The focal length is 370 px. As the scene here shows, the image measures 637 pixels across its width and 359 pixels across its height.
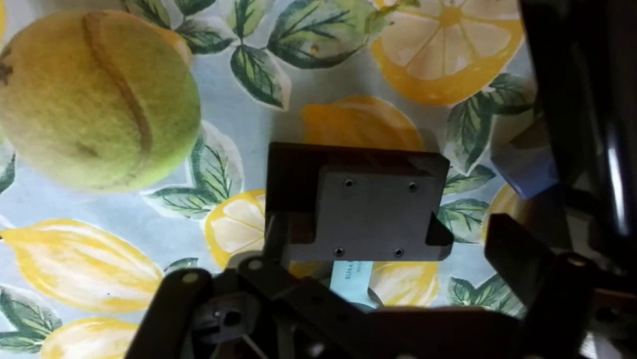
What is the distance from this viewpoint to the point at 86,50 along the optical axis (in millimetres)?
114

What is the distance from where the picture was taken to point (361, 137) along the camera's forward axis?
202 millimetres

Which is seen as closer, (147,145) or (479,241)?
(147,145)

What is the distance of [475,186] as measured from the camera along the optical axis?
229mm

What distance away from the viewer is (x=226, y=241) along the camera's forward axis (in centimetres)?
22.4

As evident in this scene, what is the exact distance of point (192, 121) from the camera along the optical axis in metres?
0.143

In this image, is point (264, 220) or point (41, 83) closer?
point (41, 83)

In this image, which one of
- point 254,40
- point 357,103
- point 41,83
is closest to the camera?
point 41,83

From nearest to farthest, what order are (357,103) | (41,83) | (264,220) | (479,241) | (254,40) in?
(41,83)
(254,40)
(357,103)
(264,220)
(479,241)

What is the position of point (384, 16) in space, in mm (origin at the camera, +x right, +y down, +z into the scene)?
(30, -78, 171)

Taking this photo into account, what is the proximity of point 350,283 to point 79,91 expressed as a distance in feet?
0.528

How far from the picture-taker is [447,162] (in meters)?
0.204

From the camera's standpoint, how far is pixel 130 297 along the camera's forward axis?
0.775 ft

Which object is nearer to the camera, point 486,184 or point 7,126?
point 7,126

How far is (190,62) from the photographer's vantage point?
170 millimetres

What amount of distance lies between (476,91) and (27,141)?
0.197m

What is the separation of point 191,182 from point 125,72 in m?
0.091

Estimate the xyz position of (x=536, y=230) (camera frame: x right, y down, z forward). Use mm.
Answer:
(141, 31, 239)

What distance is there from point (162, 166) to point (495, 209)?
0.204 m

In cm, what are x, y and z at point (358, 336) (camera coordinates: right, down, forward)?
(0.8, 3.2, 7.6)

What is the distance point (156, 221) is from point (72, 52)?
118mm

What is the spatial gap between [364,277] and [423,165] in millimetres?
73

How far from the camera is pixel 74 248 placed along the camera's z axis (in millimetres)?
212
